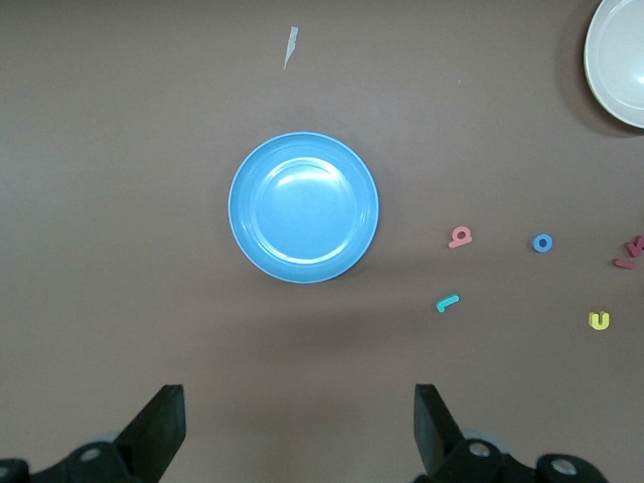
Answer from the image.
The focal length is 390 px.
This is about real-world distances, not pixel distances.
- How far does point (498, 49) sit from point (487, 138)? Reply in plain English.
- My estimate is 4.4 in.
- Report the point-to-point distance between point (367, 31) and point (605, 288). Reply in plain English.
- Approximately 18.7 in.
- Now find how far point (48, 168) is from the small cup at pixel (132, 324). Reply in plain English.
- I can't tell, because I don't see any small cup.
- Give a pixel on a blue plate, and its distance along the optical axis in inches.
- (303, 205), 20.9 in
